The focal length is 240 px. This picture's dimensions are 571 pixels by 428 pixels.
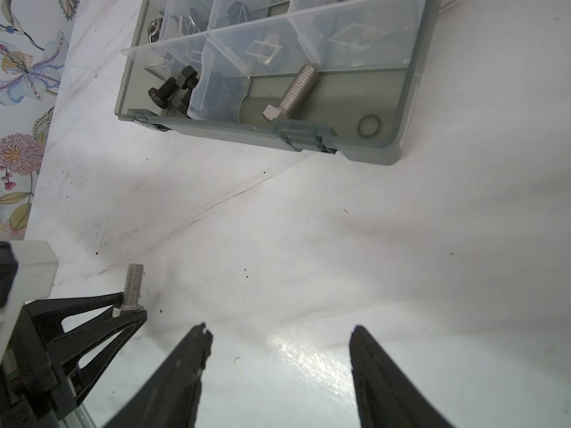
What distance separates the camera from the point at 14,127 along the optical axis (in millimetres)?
522

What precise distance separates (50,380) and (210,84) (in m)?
0.235

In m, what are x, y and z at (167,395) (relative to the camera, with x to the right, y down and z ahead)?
(-0.032, 0.045, 0.065)

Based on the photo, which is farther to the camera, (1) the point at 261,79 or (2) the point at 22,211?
(2) the point at 22,211

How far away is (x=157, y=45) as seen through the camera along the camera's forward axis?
0.211 meters

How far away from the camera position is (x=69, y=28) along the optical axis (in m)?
0.556

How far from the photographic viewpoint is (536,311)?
0.397ft

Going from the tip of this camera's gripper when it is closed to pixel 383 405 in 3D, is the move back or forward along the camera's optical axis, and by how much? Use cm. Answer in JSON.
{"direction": "back", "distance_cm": 2.5}

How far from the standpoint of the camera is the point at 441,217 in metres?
0.142

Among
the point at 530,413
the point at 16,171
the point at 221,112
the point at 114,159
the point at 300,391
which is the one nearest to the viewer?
the point at 530,413

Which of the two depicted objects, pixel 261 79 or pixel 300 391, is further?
pixel 261 79

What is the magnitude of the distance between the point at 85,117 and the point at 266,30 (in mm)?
458

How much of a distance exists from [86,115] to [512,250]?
0.597 m

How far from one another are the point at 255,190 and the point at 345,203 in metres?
0.081

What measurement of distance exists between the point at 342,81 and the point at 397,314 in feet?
0.505

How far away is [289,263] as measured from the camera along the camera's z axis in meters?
0.188

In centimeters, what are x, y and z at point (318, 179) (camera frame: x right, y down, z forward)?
(2.5, -2.5, 18.2)

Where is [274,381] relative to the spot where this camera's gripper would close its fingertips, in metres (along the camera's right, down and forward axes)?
(-0.003, 0.071, 0.088)

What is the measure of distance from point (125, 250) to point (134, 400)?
0.980 feet

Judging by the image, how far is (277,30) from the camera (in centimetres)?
15.1

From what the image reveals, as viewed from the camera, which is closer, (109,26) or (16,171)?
(109,26)

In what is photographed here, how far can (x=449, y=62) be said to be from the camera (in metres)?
0.146

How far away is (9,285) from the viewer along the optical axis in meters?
0.138

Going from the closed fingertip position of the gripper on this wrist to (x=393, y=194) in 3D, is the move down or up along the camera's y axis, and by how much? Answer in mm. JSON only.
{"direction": "up", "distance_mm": 58}

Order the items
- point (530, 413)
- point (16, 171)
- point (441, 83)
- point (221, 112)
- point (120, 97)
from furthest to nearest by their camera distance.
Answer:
point (16, 171) → point (120, 97) → point (221, 112) → point (441, 83) → point (530, 413)

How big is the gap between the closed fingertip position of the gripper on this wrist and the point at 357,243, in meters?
0.090

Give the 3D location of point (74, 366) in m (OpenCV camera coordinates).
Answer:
(-0.172, 0.116, 0.194)
